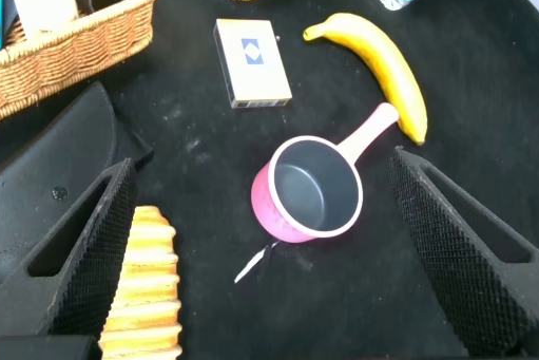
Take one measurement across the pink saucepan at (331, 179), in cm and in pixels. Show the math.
Physical size ≈ 8.0 cm
Opposite edges: (316, 138), (350, 226)
Size in the image = √((350 - 316)² + (226 - 138)²) = 94 px
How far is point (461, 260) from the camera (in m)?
0.08
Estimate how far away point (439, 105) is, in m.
0.43
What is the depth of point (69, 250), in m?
0.09
